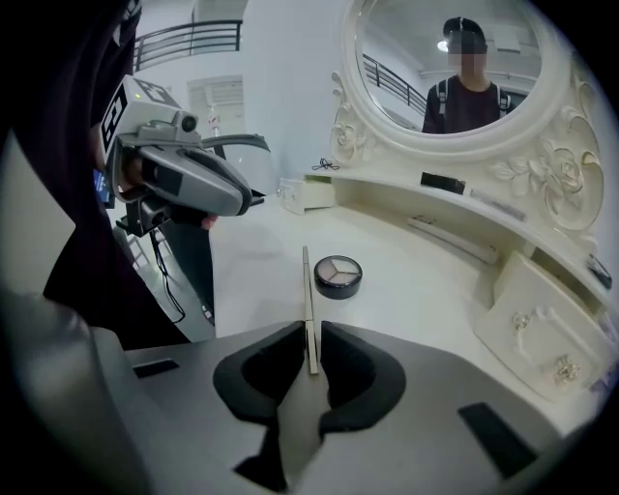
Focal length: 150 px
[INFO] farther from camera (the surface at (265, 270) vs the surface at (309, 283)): The surface at (265, 270)
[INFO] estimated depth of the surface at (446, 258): 17.8cm
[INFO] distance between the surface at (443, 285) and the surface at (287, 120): 97.7cm
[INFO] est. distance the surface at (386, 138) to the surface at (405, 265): 30.7cm
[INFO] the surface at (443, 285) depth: 13.8cm
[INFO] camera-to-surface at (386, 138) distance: 27.6cm
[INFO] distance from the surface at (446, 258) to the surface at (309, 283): 21.0cm
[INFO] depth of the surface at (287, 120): 65.7cm
